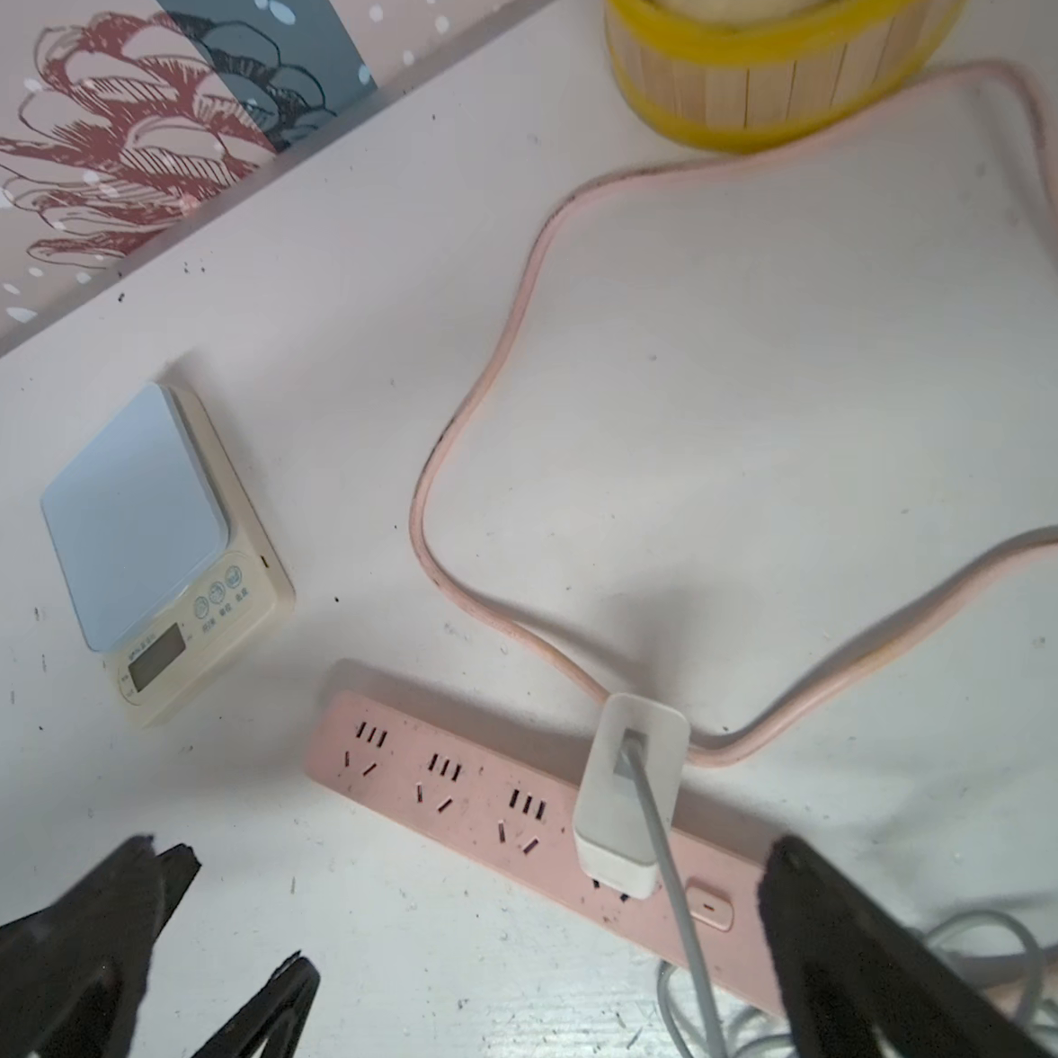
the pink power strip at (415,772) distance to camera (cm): 30.0
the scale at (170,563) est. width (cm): 13.6
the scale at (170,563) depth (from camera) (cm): 36.7
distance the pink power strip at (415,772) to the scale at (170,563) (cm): 19.2
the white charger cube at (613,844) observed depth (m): 0.207
